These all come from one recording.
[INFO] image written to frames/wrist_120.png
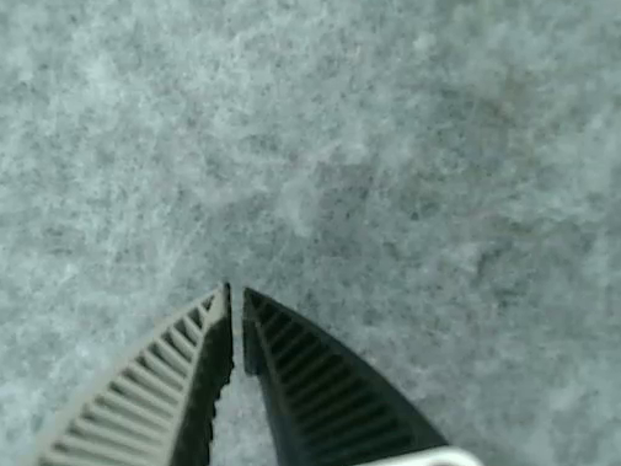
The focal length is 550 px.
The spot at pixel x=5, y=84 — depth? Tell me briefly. Roughly 10.9 cm from the viewpoint.
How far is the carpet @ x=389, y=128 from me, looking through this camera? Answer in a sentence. I'd say 11.8 cm.
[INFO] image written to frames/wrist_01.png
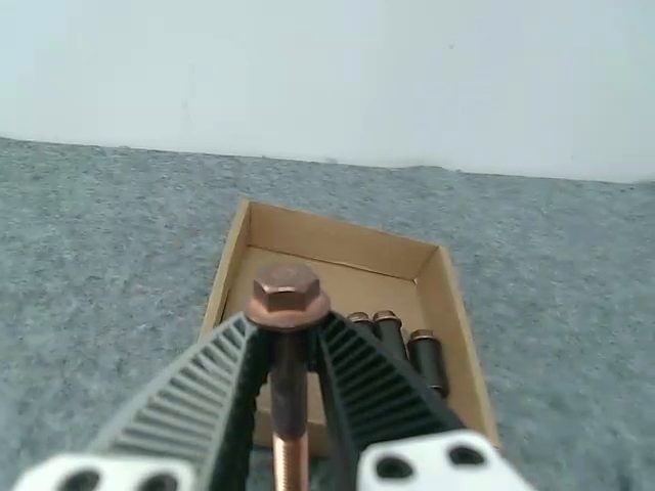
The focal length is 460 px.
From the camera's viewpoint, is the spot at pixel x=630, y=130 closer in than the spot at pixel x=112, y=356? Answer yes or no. no
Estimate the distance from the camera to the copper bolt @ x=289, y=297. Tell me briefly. 11.1 cm.
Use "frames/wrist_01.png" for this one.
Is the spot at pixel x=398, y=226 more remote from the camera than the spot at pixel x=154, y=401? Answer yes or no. yes
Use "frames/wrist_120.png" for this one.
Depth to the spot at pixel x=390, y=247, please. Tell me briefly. Approximately 12.2 cm.
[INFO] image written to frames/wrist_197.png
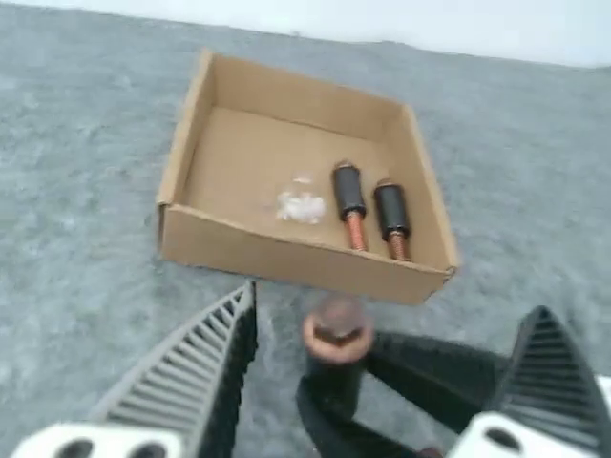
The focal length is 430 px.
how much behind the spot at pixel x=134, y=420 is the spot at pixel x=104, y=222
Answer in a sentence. I'd say 15.9 cm.
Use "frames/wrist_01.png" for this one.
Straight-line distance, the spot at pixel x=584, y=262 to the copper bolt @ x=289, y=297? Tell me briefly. About 44.0 cm.
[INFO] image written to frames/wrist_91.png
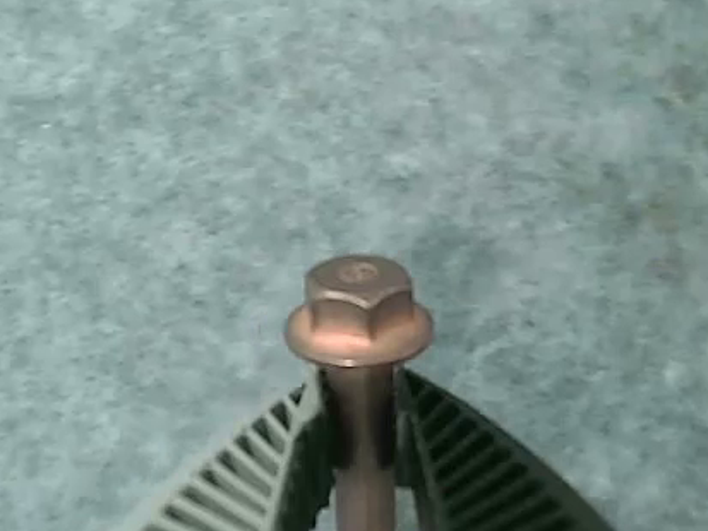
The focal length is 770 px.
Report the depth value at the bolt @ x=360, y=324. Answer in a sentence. I'd say 10.8 cm.
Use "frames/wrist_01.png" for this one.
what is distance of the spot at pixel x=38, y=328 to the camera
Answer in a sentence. The camera is 27.6 cm from the spot at pixel x=38, y=328.
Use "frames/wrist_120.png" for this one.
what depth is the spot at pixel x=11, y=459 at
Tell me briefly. Depth: 12.0 cm.
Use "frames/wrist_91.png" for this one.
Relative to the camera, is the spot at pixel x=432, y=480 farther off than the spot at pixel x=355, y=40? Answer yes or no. no
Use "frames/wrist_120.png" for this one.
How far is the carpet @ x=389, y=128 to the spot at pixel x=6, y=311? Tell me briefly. roughly 9.0 cm
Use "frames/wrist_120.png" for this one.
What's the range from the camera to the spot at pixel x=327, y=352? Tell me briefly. Somewhere near 10.4 cm.
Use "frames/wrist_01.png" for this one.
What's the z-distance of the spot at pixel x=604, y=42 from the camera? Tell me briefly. Depth: 48.7 cm.
